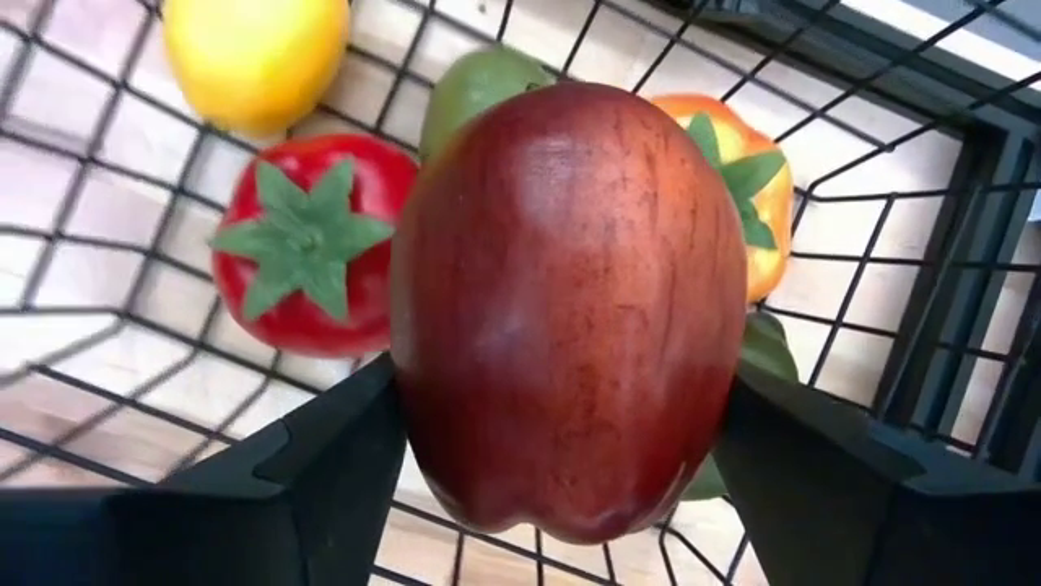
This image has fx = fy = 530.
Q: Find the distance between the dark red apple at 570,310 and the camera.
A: 71 millimetres.
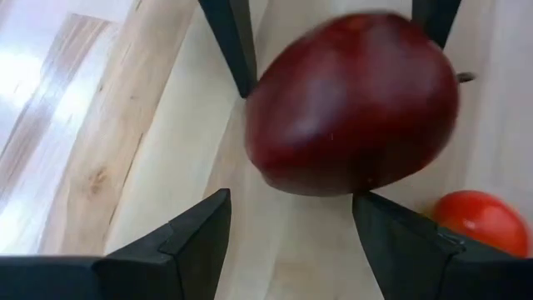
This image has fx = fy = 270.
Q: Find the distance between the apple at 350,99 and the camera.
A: 80 millimetres.
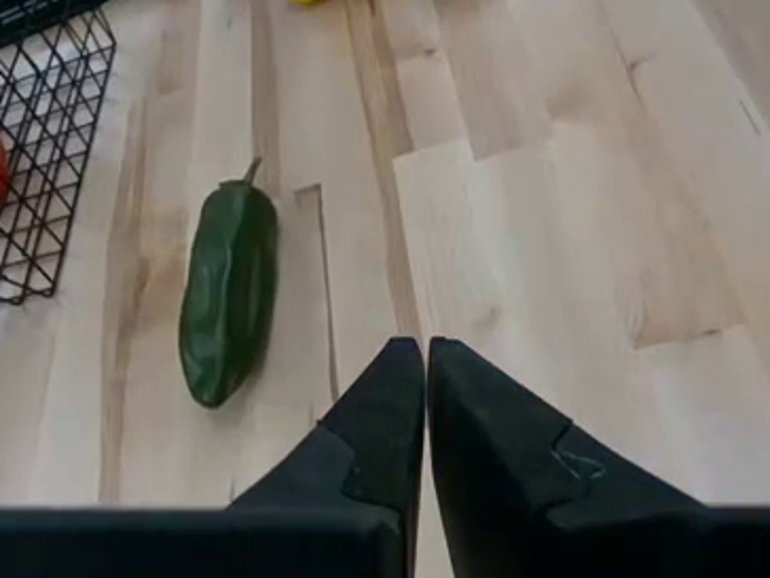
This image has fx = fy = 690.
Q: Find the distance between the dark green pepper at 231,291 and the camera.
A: 339 millimetres.
